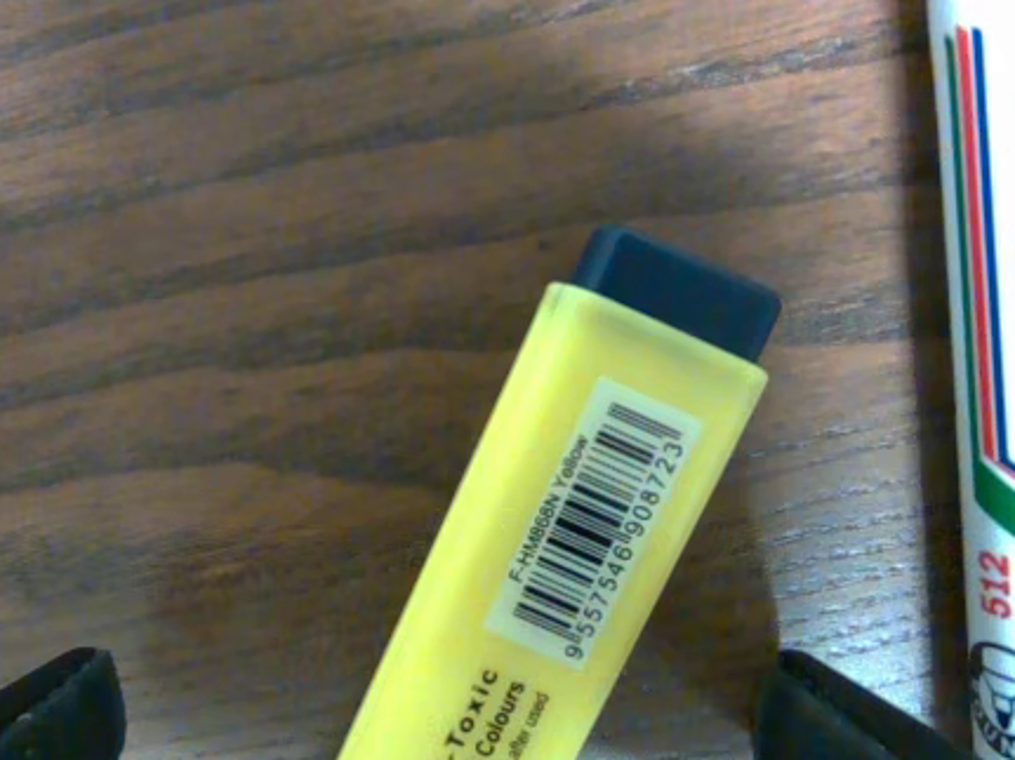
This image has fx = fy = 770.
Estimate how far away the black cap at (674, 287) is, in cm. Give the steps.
Physical size ≈ 2.1 cm
Edge pixels: (587, 249), (770, 330)
Apparent size = √((770 - 587)² + (330 - 249)²) = 200 px
Distance from the camera = focal length · physical size / apparent size = 770 · 2.1 / 200 = 8.1 cm
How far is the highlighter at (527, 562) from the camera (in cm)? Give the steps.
Physical size ≈ 2.4 cm
Edge pixels: (444, 525), (648, 616)
Apparent size = √((648 - 444)² + (616 - 525)²) = 223 px
Distance from the camera = focal length · physical size / apparent size = 770 · 2.4 / 223 = 8.3 cm
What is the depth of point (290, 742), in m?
0.104
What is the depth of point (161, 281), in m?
0.098
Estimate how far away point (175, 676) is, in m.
0.105
